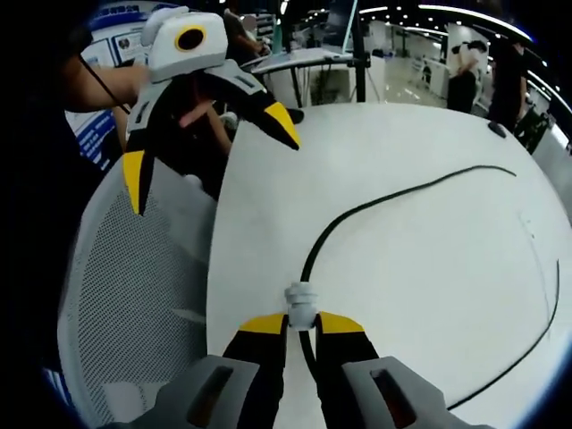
### Do you know how wide the gland is?
~1.8 cm

### Tell me the distance from the camera to the gland.
~11.0 cm

